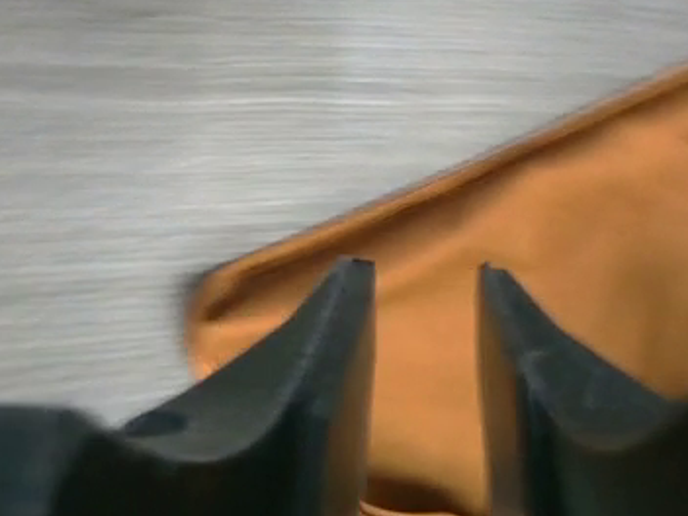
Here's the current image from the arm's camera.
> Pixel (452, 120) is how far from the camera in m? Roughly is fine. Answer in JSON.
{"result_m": 0.24}
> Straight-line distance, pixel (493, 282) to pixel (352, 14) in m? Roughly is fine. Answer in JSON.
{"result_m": 0.12}
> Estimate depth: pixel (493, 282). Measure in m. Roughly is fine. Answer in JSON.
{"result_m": 0.13}
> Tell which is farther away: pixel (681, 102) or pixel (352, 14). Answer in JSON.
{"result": "pixel (681, 102)"}
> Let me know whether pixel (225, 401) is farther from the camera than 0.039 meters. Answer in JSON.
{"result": true}
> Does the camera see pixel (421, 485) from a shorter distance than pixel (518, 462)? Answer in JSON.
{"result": false}
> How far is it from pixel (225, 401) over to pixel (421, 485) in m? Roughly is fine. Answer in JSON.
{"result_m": 0.25}
